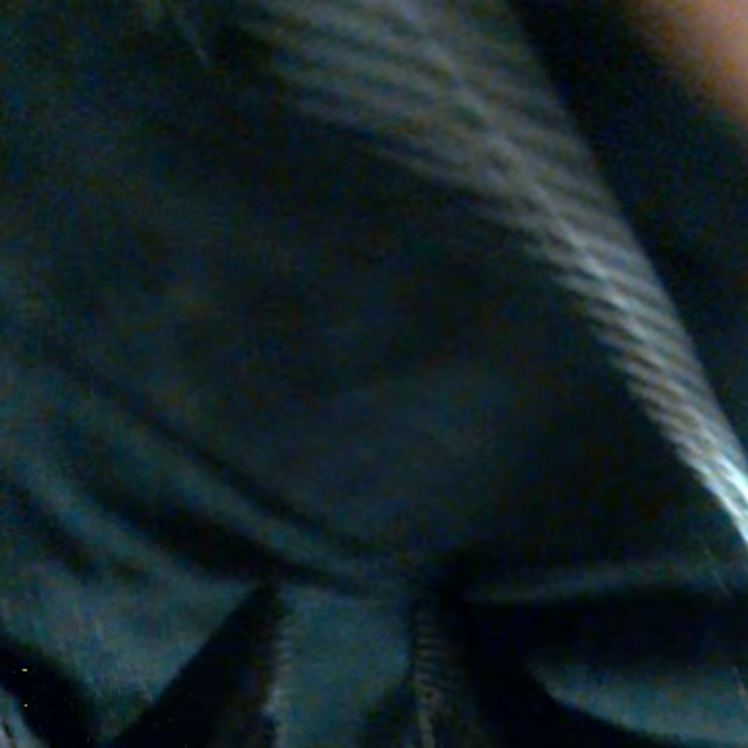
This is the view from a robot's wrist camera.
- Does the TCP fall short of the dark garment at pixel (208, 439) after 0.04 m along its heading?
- No.
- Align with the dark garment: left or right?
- Left.
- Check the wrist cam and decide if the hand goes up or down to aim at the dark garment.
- Up.
